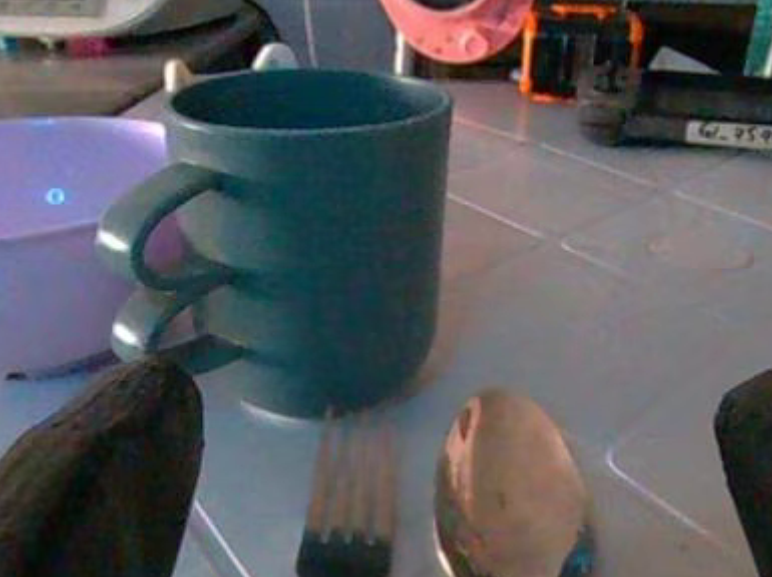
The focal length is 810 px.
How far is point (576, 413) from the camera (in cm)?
23.4
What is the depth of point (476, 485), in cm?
18.3
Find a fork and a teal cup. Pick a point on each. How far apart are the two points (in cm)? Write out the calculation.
Fork: pixel (345, 549), depth ≈ 18.1 cm
Teal cup: pixel (301, 189), depth ≈ 18.4 cm
Offset across the image ≈ 8.2 cm
Depth offset = 18.4 − 18.1 = 0.3 cm
Straight-line distance = √(offset across the image² + depth offset²) = √(8.2² + 0.3²) = 8.2 cm
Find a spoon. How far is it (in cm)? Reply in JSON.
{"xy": [514, 539], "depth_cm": 17.2}
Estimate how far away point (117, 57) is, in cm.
68.7
